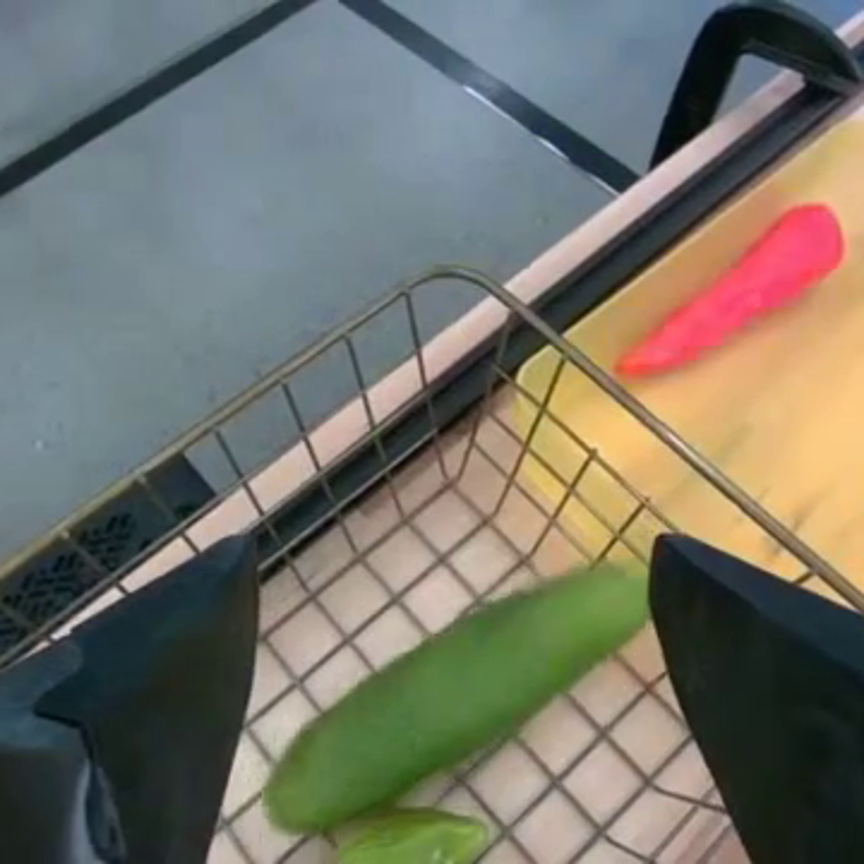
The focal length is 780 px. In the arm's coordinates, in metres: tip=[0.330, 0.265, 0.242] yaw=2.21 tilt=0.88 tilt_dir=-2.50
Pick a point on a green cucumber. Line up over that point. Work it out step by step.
Green cucumber: pixel (464, 687)
Where the gripper would land: (421, 772)
Error right in the image ≈ 0.017 m
Error up in the image ≈ 0.030 m
Image right, in the arm's axes = (cos(yaw), sin(yaw)) = (cos(2.21), sin(2.21)) = (-0.597, 0.803)
Image up, in the arm's axes = (-sin(yaw), cos(yaw)) = (-0.803, -0.597)
Move = error right × image right + error up × image up = 0.017 × (-0.597, 0.803) + 0.030 × (-0.803, -0.597) = (-0.034, -0.004) m
Goal = tip + move = (0.330, 0.265) + (-0.034, -0.004) = (0.296, 0.261) m
Length of the move = √((-0.034)² + (-0.004)²) = 0.034 m
Already lined up (within 0.02 m)? 0.034 ≥ 0.02, so no
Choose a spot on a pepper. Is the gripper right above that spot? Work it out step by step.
Pepper: pixel (795, 253)
Where the gripper would land: (421, 772)
Error right in the image ≈ 0.200 m
Error up in the image ≈ 0.246 m
Image right, in the arm's axes = (cos(yaw), sin(yaw)) = (cos(2.21), sin(2.21)) = (-0.597, 0.803)
Image up, in the arm's axes = (-sin(yaw), cos(yaw)) = (-0.803, -0.597)
Move = error right × image right + error up × image up = 0.200 × (-0.597, 0.803) + 0.246 × (-0.803, -0.597) = (-0.317, 0.014) m
Goal = tip + move = (0.330, 0.265) + (-0.317, 0.014) = (0.013, 0.279) m
Length of the move = √((-0.317)² + 0.014²) = 0.317 m
Lined up (within 0.02 m)? 0.317 ≥ 0.02, so no
